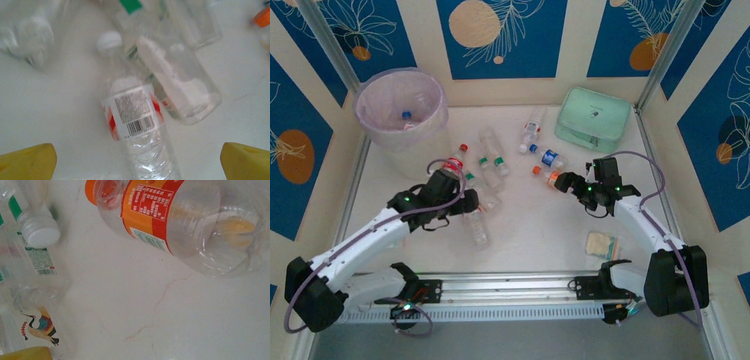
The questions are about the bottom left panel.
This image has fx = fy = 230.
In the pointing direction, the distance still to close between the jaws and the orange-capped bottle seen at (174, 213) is 6 cm.
